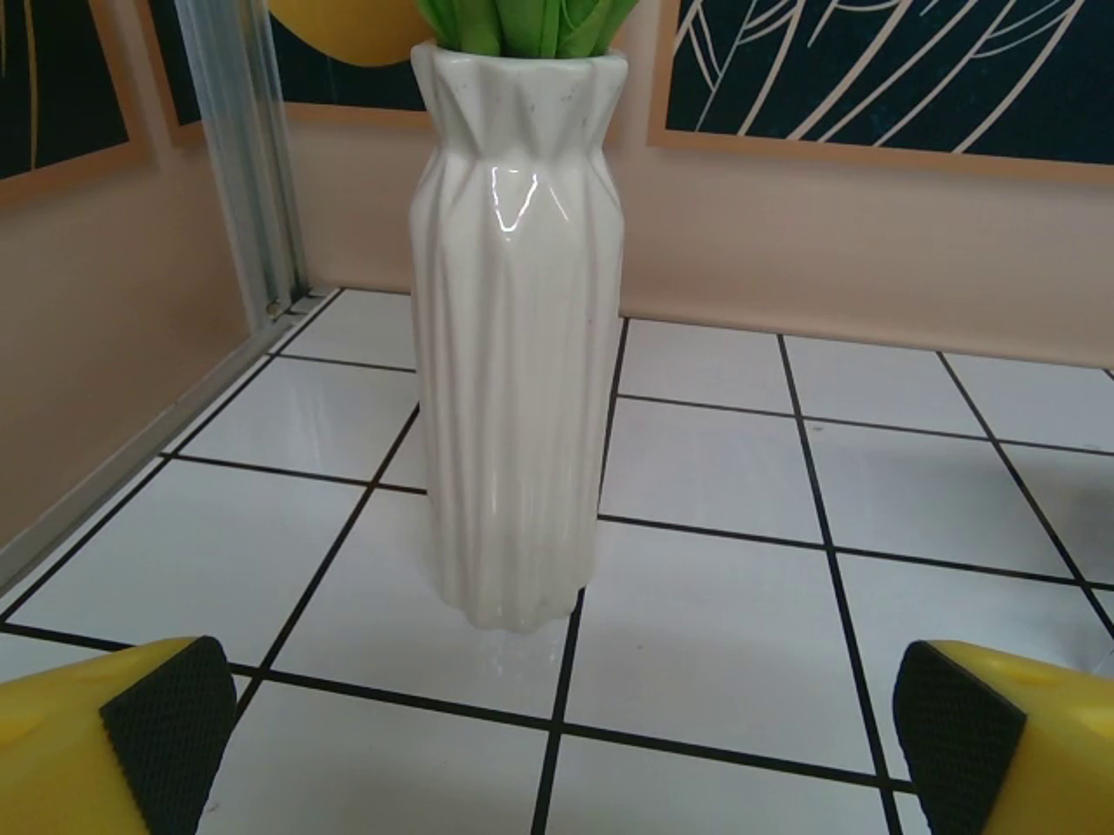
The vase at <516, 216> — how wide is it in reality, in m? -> About 0.06 meters, judging by the image.
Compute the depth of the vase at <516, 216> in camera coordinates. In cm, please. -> Roughly 16 centimeters.
